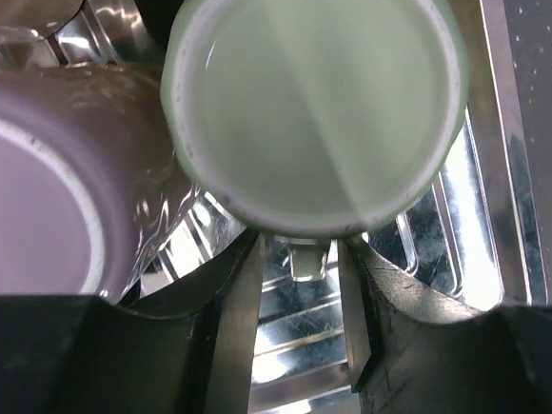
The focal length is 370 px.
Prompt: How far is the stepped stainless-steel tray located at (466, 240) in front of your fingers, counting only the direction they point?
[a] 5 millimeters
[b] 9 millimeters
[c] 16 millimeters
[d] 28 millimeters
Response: [d] 28 millimeters

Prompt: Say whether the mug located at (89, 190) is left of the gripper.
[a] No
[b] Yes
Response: [b] Yes

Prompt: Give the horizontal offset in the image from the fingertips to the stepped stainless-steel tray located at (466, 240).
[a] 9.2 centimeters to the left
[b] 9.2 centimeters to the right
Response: [b] 9.2 centimeters to the right

